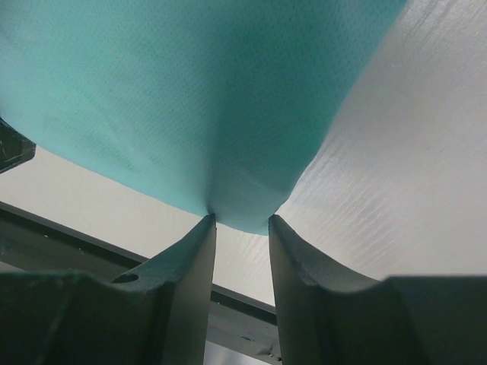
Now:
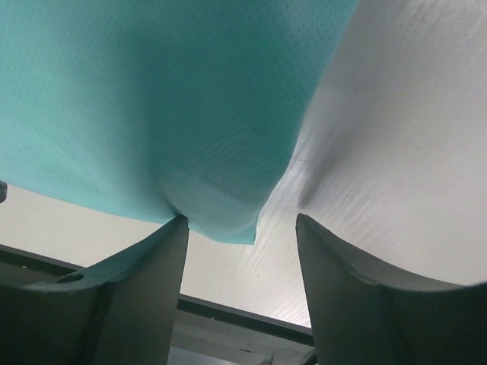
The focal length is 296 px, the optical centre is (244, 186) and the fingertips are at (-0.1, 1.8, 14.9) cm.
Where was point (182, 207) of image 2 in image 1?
[214, 198]
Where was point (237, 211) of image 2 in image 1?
[264, 196]
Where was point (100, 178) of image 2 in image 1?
[138, 152]
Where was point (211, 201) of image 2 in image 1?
[238, 184]
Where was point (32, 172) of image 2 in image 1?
[74, 138]
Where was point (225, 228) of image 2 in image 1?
[250, 217]
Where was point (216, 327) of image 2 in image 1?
[221, 312]
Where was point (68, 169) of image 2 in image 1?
[109, 141]
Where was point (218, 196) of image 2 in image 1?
[246, 179]
